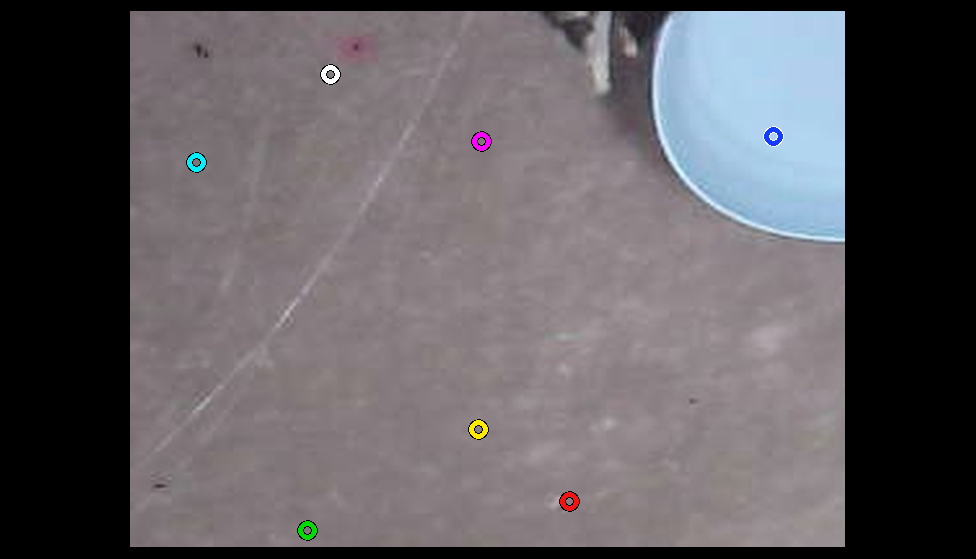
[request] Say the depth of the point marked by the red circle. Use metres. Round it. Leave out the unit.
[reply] 0.59
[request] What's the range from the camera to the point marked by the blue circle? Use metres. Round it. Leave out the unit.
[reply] 0.35
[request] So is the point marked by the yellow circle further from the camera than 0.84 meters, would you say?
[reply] No
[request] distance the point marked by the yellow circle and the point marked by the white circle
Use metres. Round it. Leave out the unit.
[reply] 0.23
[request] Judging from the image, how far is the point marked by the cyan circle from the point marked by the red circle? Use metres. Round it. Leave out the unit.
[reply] 0.32
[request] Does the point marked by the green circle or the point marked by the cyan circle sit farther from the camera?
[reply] point marked by the green circle
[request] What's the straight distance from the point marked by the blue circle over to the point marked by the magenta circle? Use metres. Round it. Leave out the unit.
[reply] 0.09
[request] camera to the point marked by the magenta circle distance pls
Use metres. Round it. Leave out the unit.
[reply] 0.34
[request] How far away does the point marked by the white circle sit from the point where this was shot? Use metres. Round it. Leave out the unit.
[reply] 0.30
